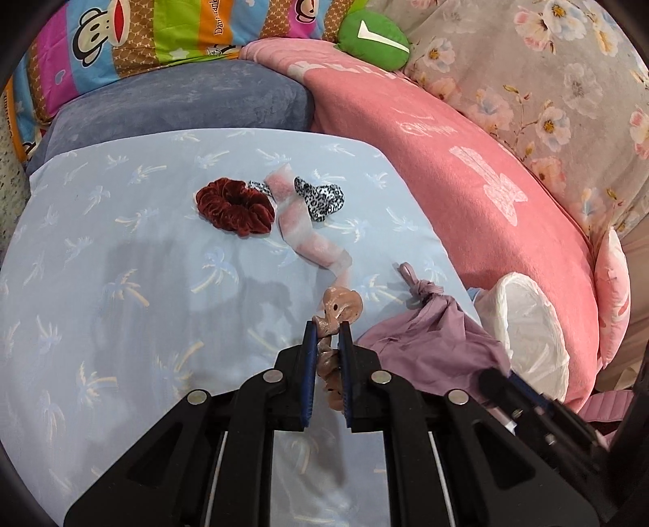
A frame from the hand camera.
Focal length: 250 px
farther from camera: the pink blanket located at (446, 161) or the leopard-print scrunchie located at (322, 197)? the pink blanket
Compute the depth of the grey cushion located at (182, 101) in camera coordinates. 38.3 cm
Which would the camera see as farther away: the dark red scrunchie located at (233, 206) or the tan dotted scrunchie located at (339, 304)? the dark red scrunchie
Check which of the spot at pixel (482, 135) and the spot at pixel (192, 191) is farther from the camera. the spot at pixel (482, 135)
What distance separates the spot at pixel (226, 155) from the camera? 30.2 cm
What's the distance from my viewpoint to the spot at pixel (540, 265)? 36.1 cm
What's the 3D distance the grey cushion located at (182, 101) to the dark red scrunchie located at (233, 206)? 40.0 cm
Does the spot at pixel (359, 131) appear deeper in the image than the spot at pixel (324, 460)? yes
